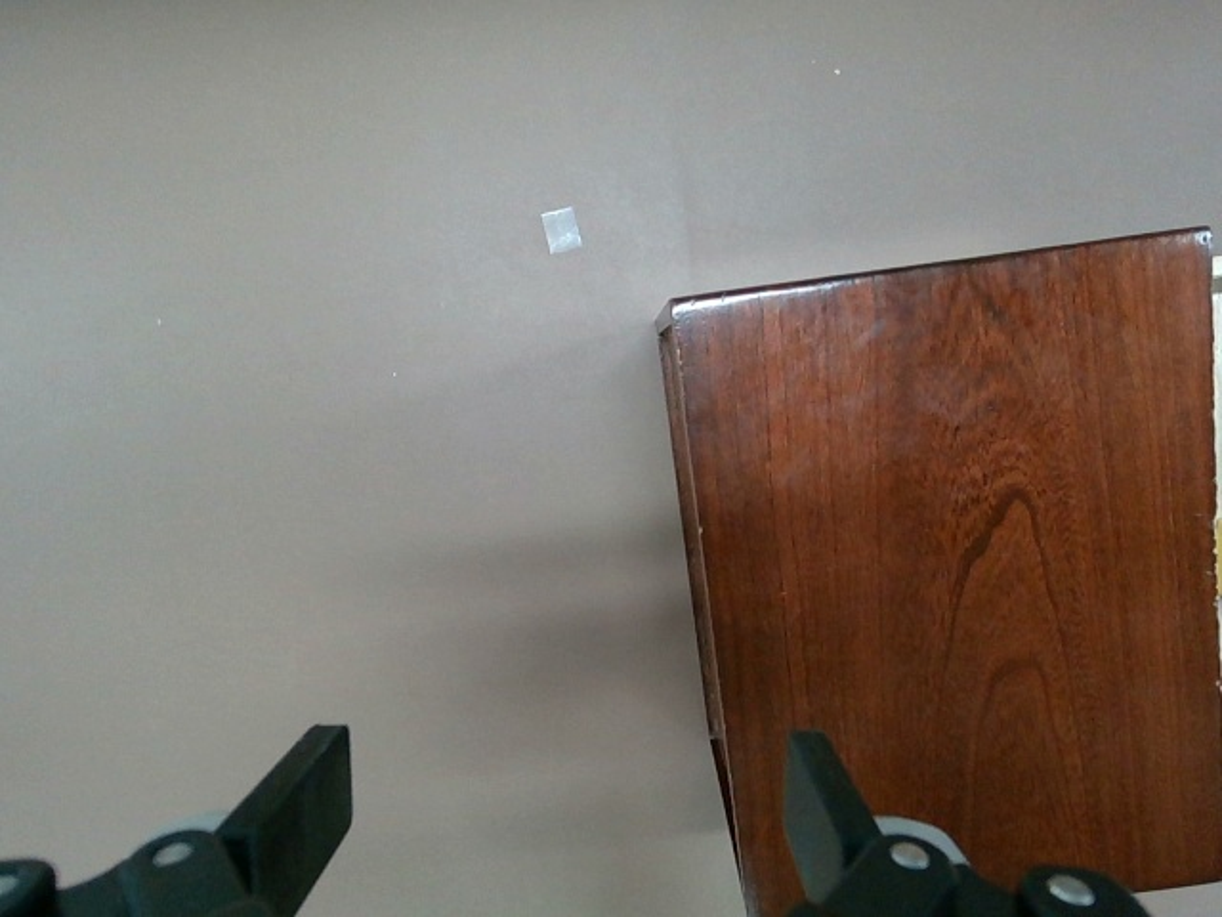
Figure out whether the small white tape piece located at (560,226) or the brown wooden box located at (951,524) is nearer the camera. the brown wooden box
